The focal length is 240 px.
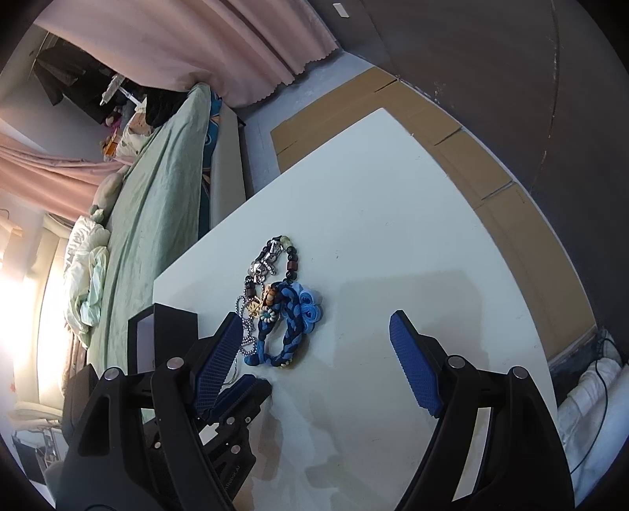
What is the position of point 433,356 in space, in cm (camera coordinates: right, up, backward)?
(4.4, -3.9, -7.7)

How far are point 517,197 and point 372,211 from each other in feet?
1.935

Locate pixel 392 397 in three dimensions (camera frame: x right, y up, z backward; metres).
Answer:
(0.050, -0.094, -0.130)

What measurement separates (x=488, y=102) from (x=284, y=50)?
3.941 feet

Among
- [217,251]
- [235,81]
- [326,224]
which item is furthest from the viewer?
[235,81]

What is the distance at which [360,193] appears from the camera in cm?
19.6

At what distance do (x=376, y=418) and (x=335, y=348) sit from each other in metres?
0.060

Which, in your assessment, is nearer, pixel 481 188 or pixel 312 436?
pixel 312 436

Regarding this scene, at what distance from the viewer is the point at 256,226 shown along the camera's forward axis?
10.04 inches

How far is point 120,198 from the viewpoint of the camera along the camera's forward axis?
44.09 inches

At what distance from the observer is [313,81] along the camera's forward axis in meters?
1.201

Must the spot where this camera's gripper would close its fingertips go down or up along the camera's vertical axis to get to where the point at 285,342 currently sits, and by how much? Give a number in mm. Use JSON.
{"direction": "down", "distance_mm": 33}

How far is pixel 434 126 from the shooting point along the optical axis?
2.226 feet

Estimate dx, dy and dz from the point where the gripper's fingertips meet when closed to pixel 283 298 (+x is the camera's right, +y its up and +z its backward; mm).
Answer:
(-25, 1, -49)

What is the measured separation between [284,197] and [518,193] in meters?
0.636

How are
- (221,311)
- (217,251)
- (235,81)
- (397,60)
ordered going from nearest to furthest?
(221,311)
(217,251)
(397,60)
(235,81)

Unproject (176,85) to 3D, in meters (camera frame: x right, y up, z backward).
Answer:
(-0.768, 0.917, -0.935)

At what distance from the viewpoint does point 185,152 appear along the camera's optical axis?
668mm

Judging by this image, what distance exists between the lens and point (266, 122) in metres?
1.276

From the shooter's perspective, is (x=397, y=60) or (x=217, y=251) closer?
(x=217, y=251)

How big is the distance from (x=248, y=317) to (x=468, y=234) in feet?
0.655

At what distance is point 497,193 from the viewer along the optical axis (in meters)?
0.508

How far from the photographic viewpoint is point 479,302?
12.0 cm

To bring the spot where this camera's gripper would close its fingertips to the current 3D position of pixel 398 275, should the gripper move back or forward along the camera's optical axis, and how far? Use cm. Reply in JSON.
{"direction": "forward", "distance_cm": 2.8}

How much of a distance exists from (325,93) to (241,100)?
0.599 meters

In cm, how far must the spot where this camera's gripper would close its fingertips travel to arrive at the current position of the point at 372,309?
4.9

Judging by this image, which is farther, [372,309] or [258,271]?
[258,271]
